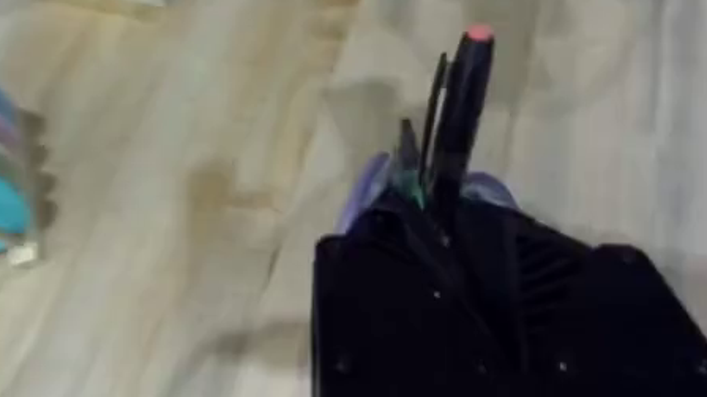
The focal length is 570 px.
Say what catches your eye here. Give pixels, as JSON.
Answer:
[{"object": "black pen", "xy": [463, 101]}, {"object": "bag", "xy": [359, 192]}]

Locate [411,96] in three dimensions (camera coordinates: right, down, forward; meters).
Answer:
(0.042, -0.075, 0.423)

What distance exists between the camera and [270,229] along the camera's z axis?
0.39 metres

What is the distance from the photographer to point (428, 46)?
43.7 centimetres

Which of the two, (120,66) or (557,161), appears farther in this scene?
(120,66)

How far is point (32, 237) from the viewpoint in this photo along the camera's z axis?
37.6cm

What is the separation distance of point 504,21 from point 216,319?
0.30m

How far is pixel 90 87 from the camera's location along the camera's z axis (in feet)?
1.42

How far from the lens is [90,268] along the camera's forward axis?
0.38 m

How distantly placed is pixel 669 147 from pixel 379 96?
0.20 metres

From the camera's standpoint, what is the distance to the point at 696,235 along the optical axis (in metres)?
0.39

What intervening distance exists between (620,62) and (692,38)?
56mm

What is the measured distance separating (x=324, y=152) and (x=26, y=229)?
0.21 m

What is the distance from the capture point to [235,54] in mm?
439

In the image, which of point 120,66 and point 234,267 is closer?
point 234,267

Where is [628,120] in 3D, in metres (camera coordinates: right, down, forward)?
(0.189, -0.055, 0.413)

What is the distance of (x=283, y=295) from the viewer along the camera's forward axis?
0.37 m
